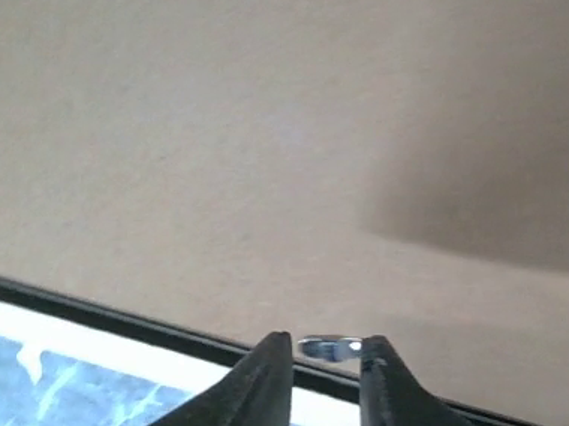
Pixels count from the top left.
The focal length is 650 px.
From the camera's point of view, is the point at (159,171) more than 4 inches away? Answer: yes
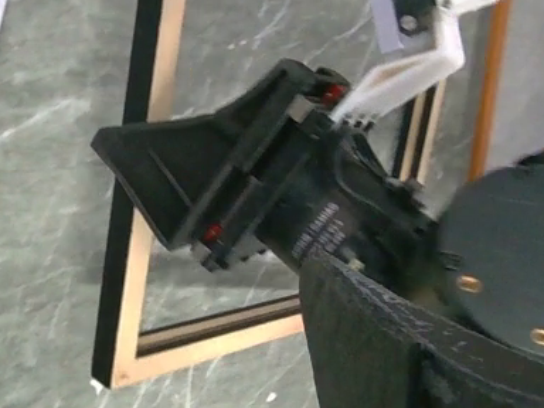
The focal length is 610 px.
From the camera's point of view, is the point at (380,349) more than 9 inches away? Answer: no
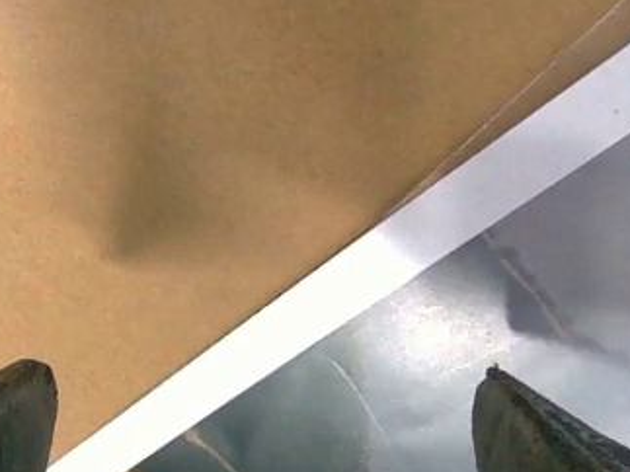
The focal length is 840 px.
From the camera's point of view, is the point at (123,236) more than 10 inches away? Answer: no
